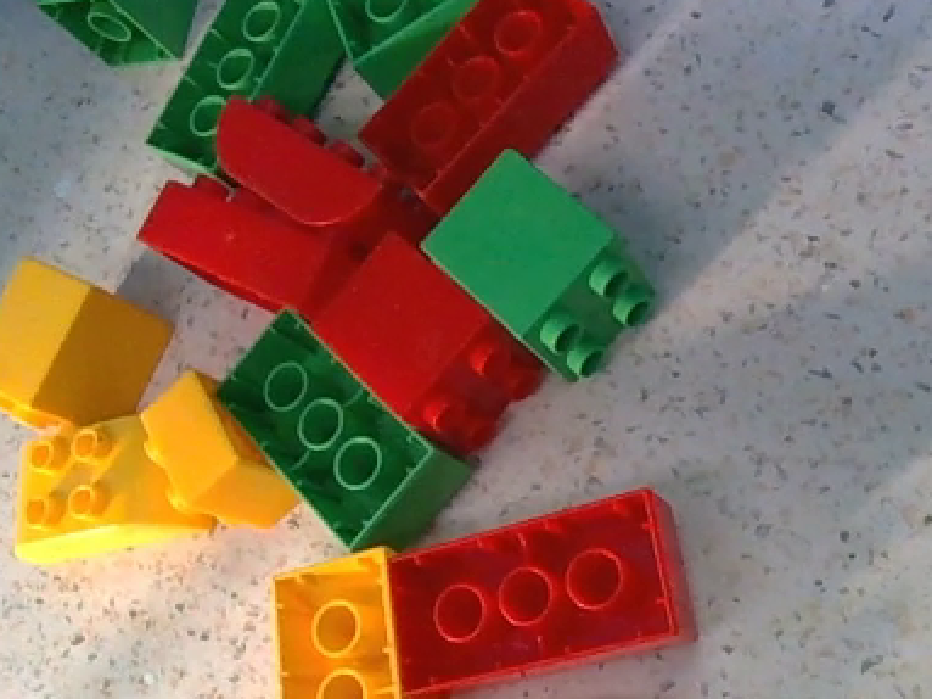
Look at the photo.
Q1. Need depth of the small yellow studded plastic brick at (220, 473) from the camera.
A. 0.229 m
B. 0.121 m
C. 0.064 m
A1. A. 0.229 m

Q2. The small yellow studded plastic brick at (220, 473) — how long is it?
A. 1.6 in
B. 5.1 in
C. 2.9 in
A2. A. 1.6 in

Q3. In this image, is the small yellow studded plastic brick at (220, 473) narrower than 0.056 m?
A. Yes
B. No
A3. A. Yes

